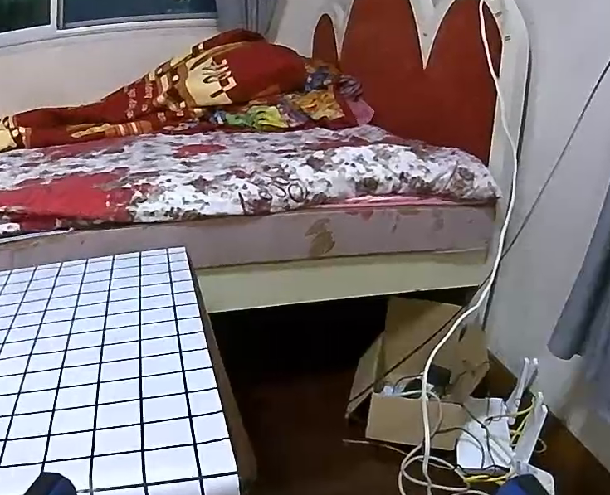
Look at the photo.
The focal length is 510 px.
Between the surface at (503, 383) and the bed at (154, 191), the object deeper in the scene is the surface at (503, 383).
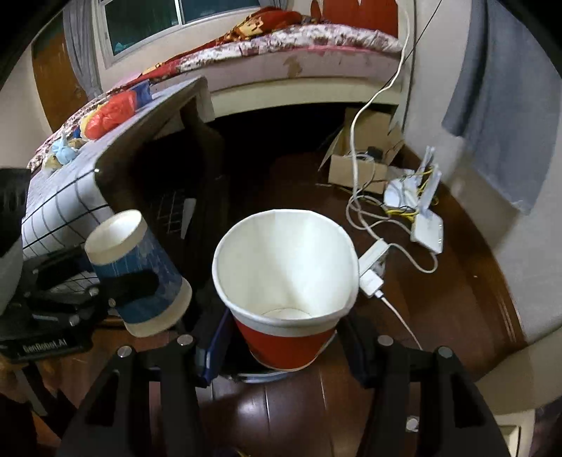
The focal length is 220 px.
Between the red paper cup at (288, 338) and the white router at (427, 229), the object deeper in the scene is the white router.
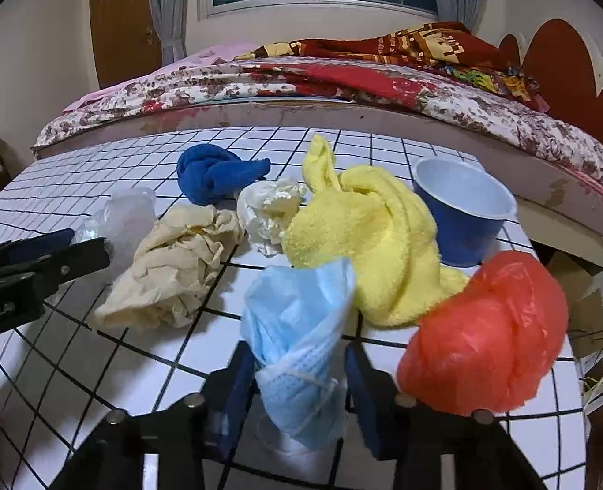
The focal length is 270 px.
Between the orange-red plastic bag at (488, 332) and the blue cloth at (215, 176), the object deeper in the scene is the blue cloth.
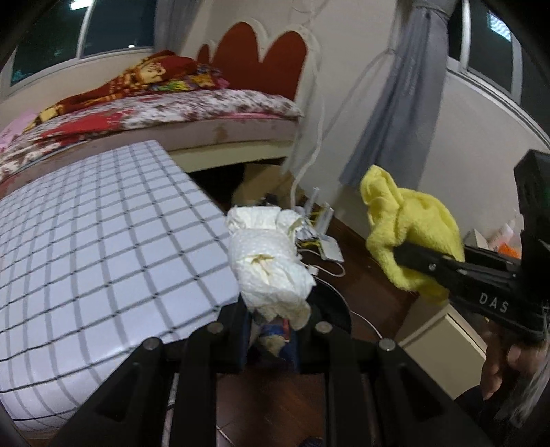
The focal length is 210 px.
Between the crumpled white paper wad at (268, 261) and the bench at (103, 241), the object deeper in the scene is the bench.
